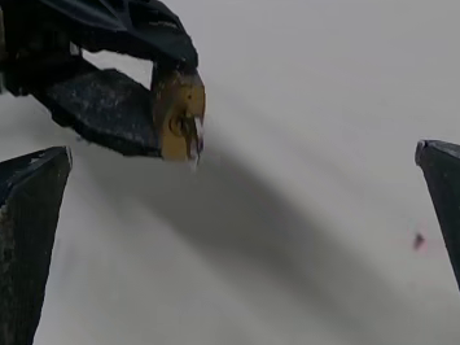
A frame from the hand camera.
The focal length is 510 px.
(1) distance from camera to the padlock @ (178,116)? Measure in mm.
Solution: 134 millimeters
